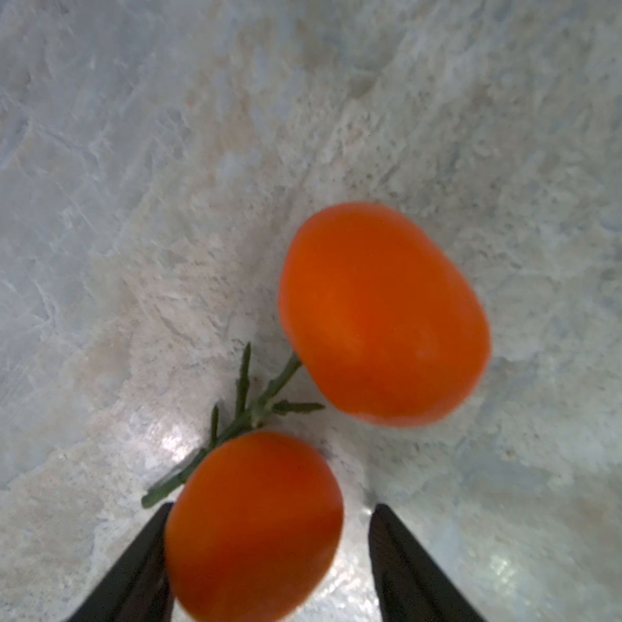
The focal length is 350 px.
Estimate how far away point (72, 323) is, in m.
0.107
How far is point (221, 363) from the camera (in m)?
0.102
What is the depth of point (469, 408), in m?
0.097
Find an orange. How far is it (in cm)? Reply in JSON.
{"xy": [253, 530], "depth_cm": 7.1}
